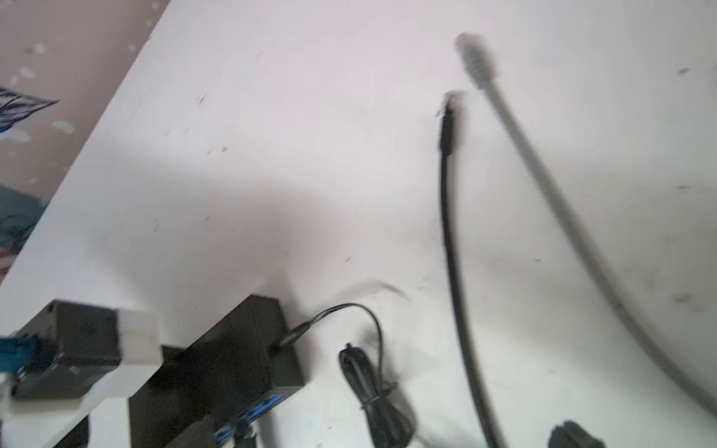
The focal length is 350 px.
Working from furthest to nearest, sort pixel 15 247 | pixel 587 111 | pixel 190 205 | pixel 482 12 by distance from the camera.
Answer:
pixel 15 247 → pixel 190 205 → pixel 482 12 → pixel 587 111

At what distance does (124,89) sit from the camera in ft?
1.863

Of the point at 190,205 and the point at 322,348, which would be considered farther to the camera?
the point at 190,205

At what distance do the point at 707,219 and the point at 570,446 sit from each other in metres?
0.158

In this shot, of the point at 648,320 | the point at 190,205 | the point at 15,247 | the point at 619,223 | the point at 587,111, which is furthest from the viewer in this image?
the point at 15,247

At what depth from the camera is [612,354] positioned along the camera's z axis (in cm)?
16.2

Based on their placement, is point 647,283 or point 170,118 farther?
point 170,118

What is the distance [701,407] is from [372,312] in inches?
6.78

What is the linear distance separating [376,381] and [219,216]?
0.228 metres

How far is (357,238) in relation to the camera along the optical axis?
26.2 centimetres

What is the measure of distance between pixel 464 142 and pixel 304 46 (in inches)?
8.83

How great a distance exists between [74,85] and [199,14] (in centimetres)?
24.3

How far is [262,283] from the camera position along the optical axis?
0.293 metres

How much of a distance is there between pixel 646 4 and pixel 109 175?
0.590m

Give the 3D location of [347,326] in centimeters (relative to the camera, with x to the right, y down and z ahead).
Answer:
(-0.7, 6.8, 24.0)

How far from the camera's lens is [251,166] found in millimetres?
355

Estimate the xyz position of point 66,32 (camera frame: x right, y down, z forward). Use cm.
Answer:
(-43.7, -26.9, 57.2)

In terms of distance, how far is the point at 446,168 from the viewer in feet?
0.796

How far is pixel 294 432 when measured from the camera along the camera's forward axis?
231 millimetres

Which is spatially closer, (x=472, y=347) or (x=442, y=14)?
(x=472, y=347)

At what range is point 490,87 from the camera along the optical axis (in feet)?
0.826

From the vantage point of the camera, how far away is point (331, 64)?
35.1 cm

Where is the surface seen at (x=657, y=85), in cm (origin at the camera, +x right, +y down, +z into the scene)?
(17.8, -7.7, 19.7)
